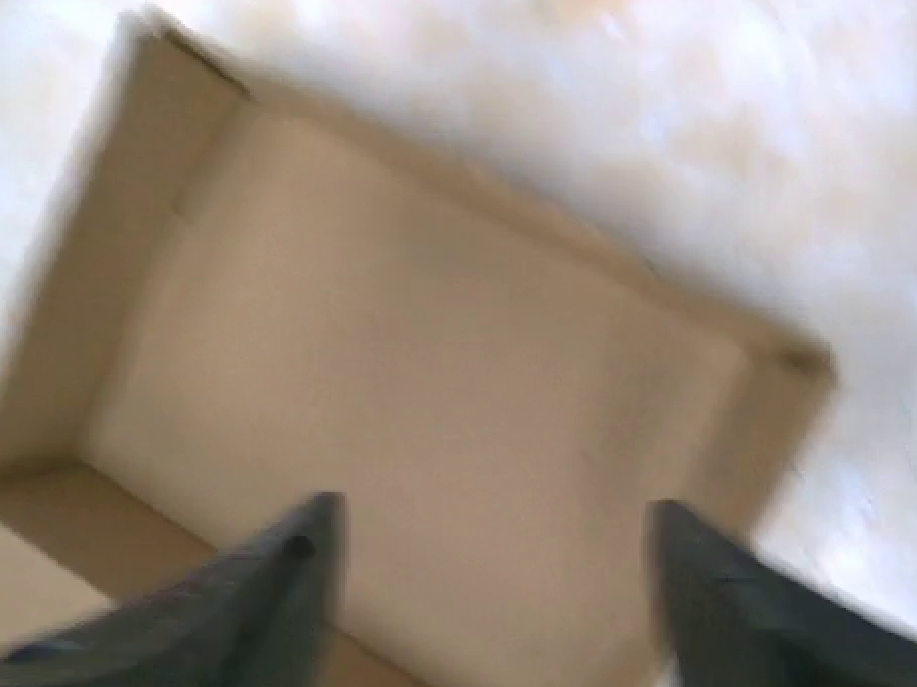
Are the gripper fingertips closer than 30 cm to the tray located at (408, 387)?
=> yes
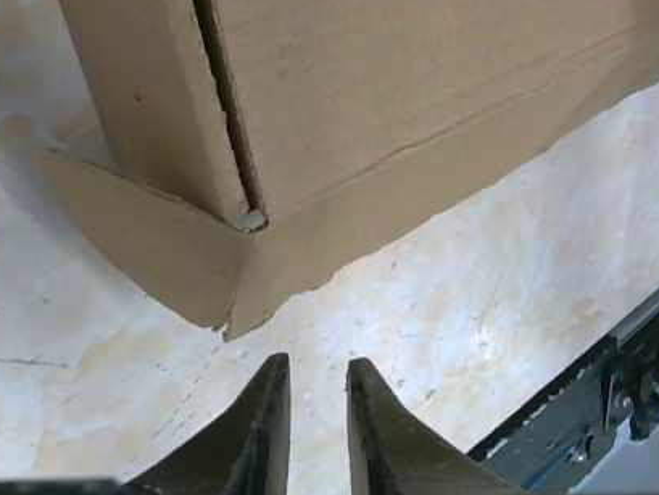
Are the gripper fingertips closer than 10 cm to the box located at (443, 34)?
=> yes
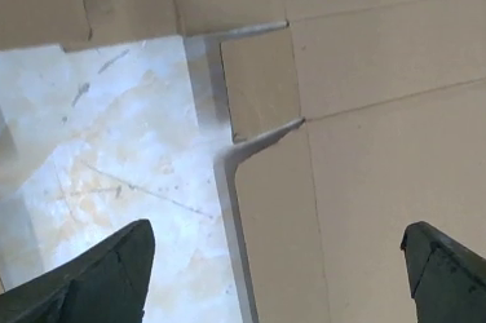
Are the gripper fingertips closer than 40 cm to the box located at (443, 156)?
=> yes
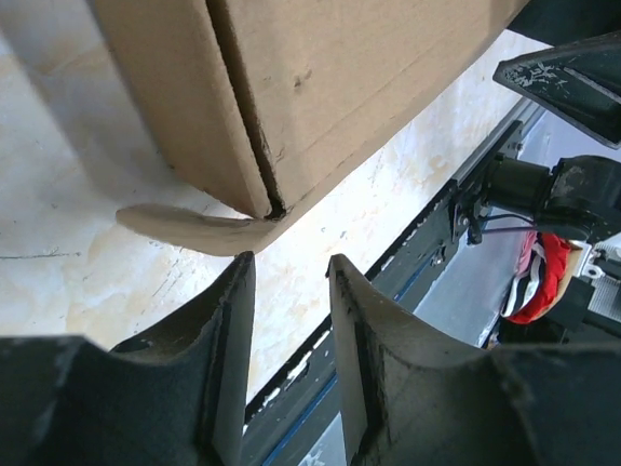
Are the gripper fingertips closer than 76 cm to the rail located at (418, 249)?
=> yes
